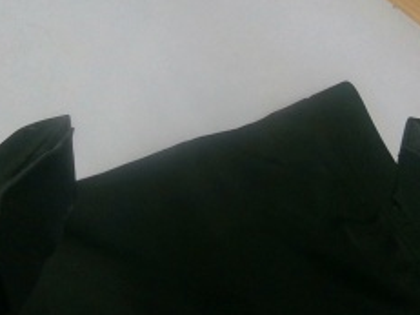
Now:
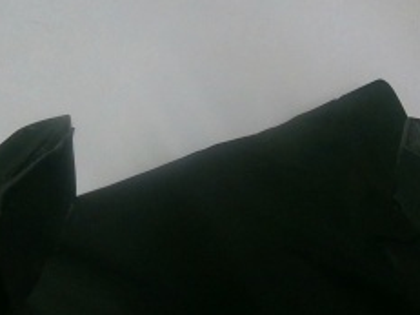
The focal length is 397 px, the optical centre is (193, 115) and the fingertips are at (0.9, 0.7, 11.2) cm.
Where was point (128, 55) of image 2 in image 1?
[121, 56]
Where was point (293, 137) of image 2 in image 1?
[269, 132]
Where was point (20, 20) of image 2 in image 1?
[21, 24]
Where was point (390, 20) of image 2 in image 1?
[358, 29]
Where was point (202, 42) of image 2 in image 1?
[189, 46]
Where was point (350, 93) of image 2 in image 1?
[319, 93]
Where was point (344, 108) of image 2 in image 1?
[314, 106]
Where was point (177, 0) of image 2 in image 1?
[167, 8]
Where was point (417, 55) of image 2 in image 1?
[381, 61]
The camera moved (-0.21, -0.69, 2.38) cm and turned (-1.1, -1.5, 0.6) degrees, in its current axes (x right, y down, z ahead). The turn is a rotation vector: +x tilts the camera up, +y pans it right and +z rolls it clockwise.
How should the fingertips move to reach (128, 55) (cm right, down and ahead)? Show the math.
Match in image 1: (121, 56)
Lens distortion: small
With the camera's turn undone = (121, 56) rotated by (1.1, 1.5, -0.6) degrees = (131, 49)
Disparity in y = 49 - 55 = -6 px, too small to triangulate
Depth by eye ≈ 25.4 cm
Right of the camera = (x - centre x) · depth / focal length = (128 - 193) · 25.4 / 397 = -4.2 cm
Down from the camera = (y - centre y) · depth / focal length = (55 - 115) · 25.4 / 397 = -3.8 cm
Offset = (right, down, depth) - fingertips = (-4.2, -3.8, 25.4) - (0.9, 0.7, 11.2) = (-5.1, -4.5, 14.2) cm
Between the fingers? no
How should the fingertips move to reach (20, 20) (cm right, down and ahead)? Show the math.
Match in image 1: (21, 24)
Lens distortion: small
With the camera's turn undone = (21, 24) rotated by (1.1, 1.5, -0.6) degrees = (31, 19)
Disparity in x = 31 - 20 = 11 px
Pixels from centre = 31 - 193 = -162 px
Depth = (focal length · move right - pixels from centre · move ahead) / disparity = (397 · (-0.21) - (-162) · 2.38) / 11 = (-83.37 - (-385.56)) / 11 = 302.19 / 11 = 27.5 cm
Right of the camera = (x - centre x) · depth / focal length = (20 - 193) · 27.5 / 397 = -12.0 cm
Down from the camera = (y - centre y) · depth / focal length = (20 - 115) · 27.5 / 397 = -6.6 cm
Offset = (right, down, depth) - fingertips = (-12.0, -6.6, 27.5) - (0.9, 0.7, 11.2) = (-12.9, -7.3, 16.3) cm
Between the fingers? no
